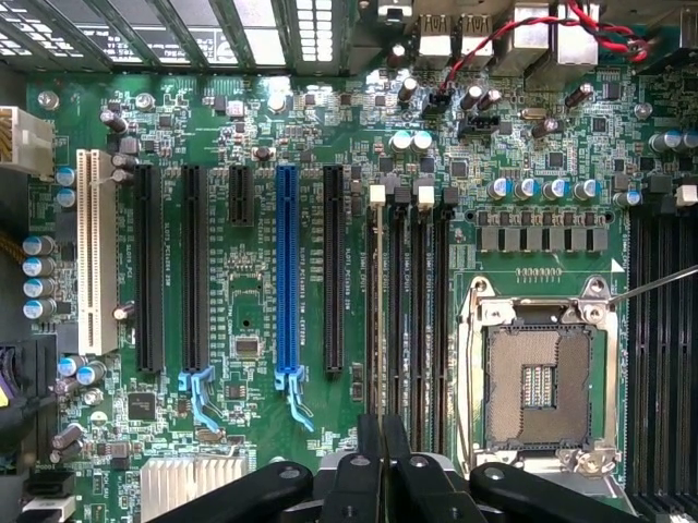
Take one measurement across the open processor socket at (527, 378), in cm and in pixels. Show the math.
Physical size ≈ 7.9 cm
Edge pixels: (456, 379), (617, 377)
Size in the image = √((617 - 456)² + (379 - 377)²) = 161 px
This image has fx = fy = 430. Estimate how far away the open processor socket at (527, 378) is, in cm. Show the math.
Depth = focal length × physical size / size in the image = 430 × 7.9 / 161 = 21.1 cm
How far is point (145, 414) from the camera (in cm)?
19.5
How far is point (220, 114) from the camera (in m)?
0.195
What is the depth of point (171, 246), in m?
0.194
